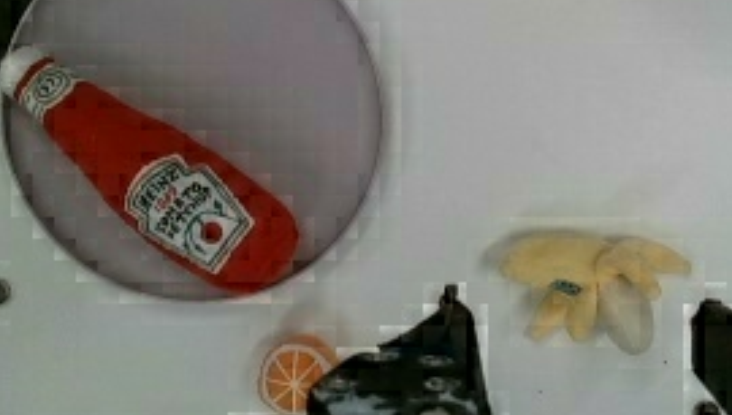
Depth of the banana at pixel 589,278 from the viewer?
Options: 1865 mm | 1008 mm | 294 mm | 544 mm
544 mm
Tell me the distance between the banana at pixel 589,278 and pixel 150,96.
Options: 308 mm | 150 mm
308 mm
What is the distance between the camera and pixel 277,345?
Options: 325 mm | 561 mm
561 mm
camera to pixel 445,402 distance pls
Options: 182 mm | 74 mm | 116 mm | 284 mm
116 mm
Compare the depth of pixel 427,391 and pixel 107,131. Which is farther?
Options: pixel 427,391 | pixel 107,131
pixel 107,131
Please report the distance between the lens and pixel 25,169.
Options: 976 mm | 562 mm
562 mm
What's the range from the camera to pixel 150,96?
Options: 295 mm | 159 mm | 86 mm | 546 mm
546 mm
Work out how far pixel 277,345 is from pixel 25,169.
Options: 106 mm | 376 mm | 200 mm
200 mm
